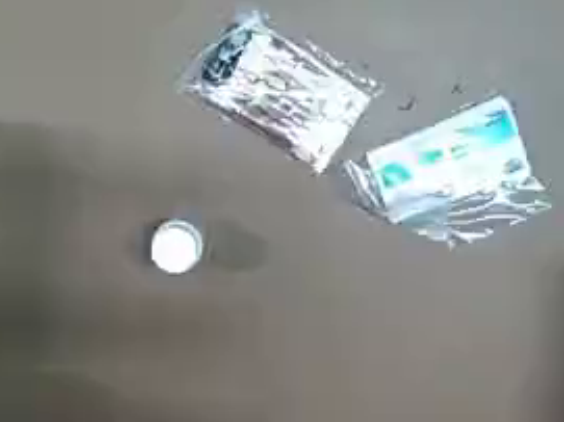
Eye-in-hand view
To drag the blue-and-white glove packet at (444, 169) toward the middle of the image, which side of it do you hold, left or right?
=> Left
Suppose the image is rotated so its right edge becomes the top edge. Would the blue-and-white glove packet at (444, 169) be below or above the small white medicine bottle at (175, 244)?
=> Above
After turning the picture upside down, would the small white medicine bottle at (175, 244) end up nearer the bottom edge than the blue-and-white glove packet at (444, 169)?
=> No
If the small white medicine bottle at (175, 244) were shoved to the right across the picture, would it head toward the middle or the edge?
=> The middle
